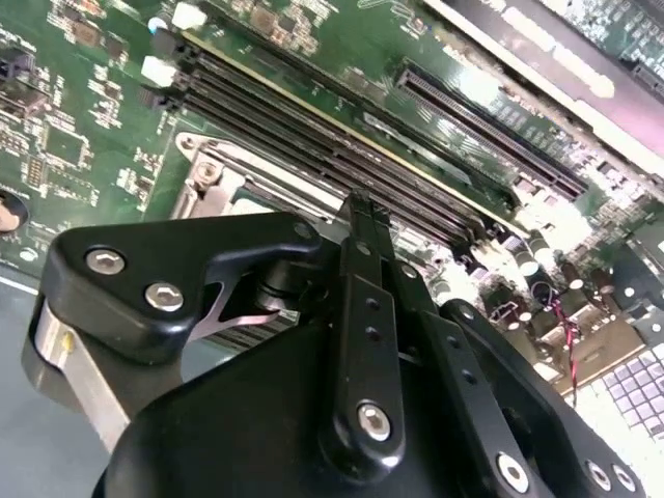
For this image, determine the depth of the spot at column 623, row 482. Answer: ~7.7 centimeters.
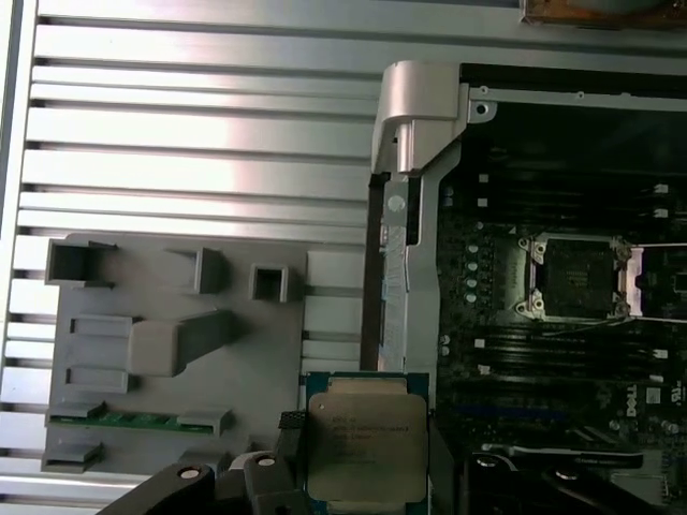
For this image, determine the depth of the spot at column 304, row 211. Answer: ~38.6 centimeters.
